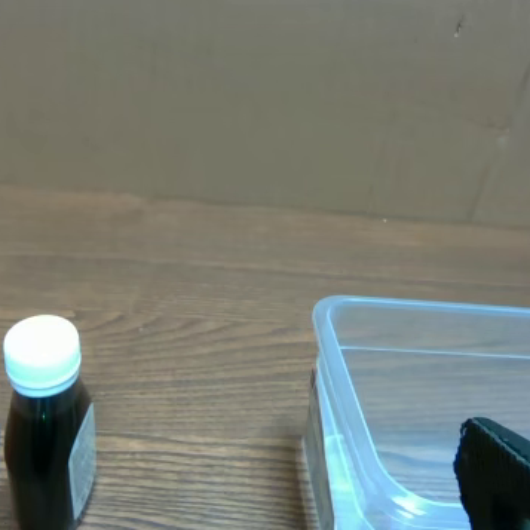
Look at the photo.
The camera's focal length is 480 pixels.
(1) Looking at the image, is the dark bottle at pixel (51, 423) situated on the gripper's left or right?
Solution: left
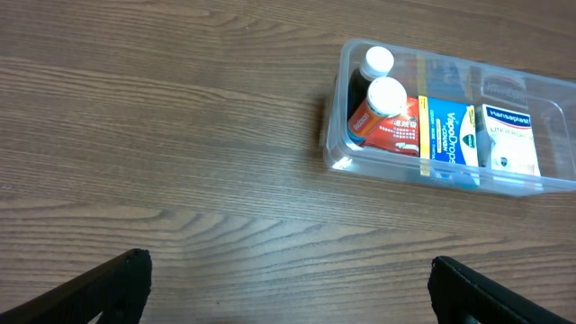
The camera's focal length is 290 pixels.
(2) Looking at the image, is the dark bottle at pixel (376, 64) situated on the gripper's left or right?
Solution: right
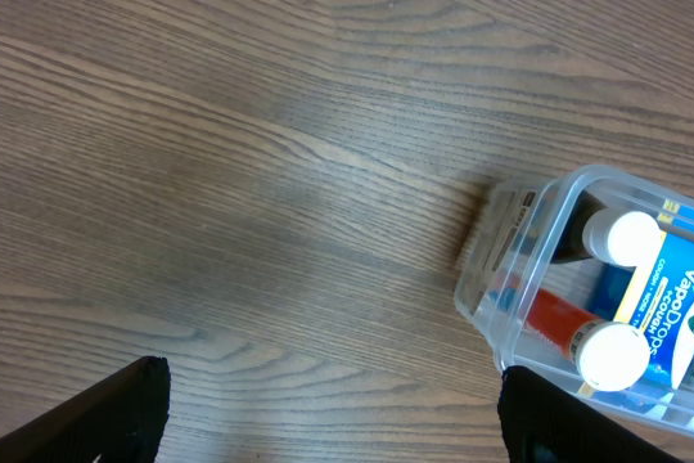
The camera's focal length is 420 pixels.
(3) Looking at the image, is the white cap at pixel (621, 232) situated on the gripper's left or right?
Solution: right
